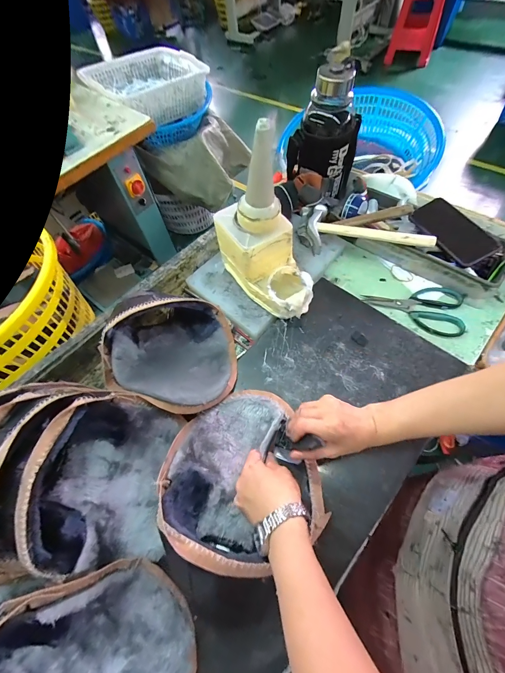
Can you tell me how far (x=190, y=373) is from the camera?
463 millimetres

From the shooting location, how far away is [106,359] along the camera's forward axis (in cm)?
42.8

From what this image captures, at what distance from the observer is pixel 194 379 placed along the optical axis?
0.454 meters

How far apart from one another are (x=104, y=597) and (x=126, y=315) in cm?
34.7

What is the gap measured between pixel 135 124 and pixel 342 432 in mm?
1174

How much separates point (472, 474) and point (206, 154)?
1408 mm

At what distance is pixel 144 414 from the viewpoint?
416 mm

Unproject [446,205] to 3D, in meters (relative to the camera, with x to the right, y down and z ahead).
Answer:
(0.385, -0.261, 0.565)

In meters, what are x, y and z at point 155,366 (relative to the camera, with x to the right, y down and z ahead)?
(-0.157, 0.049, 0.460)

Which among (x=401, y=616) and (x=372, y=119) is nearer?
(x=401, y=616)

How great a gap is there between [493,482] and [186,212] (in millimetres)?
1628

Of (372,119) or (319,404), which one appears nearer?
(319,404)

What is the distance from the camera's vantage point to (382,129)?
1185 mm

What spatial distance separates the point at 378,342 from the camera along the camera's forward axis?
500 millimetres

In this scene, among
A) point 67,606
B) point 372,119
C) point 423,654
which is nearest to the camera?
point 67,606

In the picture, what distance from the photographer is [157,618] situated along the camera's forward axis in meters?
0.327

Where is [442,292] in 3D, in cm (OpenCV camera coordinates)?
(37.4, -8.7, 55.9)

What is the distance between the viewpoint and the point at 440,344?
0.511m

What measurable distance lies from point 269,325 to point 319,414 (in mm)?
223

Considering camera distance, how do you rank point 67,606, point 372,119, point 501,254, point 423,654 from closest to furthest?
point 67,606 < point 423,654 < point 501,254 < point 372,119

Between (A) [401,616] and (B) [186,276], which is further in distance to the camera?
(B) [186,276]

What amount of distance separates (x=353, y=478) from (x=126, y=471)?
1.050 ft

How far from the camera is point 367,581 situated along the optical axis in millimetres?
488
